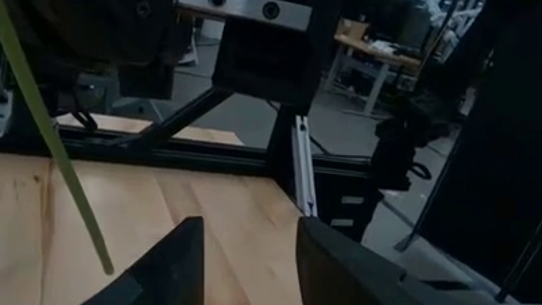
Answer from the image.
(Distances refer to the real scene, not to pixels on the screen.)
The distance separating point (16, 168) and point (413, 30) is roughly 500.9 cm.
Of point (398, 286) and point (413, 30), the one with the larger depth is point (413, 30).
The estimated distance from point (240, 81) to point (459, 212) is 260.6 cm.
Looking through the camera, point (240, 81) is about 16.9 cm away.
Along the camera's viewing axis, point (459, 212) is 253.3 cm out.
